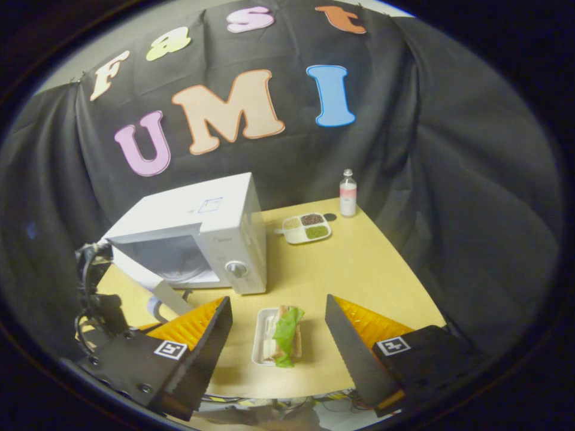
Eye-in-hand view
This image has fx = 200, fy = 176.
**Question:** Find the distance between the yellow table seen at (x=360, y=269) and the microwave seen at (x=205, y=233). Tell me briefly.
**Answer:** I get 402 mm.

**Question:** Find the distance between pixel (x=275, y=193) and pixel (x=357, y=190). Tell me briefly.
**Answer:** I get 371 mm.

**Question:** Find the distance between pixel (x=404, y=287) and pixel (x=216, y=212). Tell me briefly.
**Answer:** I get 491 mm.

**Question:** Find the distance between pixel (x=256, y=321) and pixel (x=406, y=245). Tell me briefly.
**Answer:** I get 935 mm.

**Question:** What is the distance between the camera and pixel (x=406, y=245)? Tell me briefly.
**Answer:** Maybe 933 mm.

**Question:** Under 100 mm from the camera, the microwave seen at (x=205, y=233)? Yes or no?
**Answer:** No

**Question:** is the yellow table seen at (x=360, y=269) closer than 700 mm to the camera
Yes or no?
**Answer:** Yes

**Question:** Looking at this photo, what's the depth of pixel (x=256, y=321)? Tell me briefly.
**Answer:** The depth is 386 mm.

